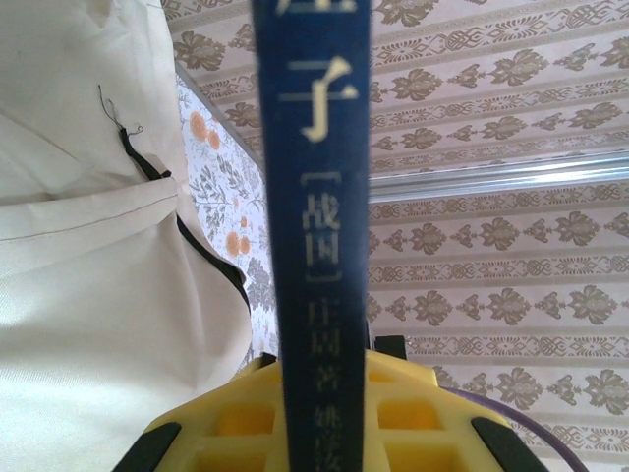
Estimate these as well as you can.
Depth of the surface at [66, 380] from the viewer, in centimetres?
Answer: 24.0
What depth would a depth sensor at the camera report for the surface at [347, 118], in centimetres?
Answer: 4.1
Which is nearer in depth, the surface at [301, 126] or the surface at [19, 441]?
Answer: surface at [301, 126]
What distance separates the surface at [401, 52] from the camera, in centimetres?
Answer: 49.7
Which one is more in the foreground, the surface at [452, 291] or the surface at [56, 341]?
Answer: surface at [56, 341]
how far between the surface at [301, 126] and the surface at [452, 291]
(Unit: centimetres)
Answer: 74.5
Calculate the distance from the surface at [347, 118] to the surface at [401, 52]. (Unit: centimetres)
Answer: 52.1
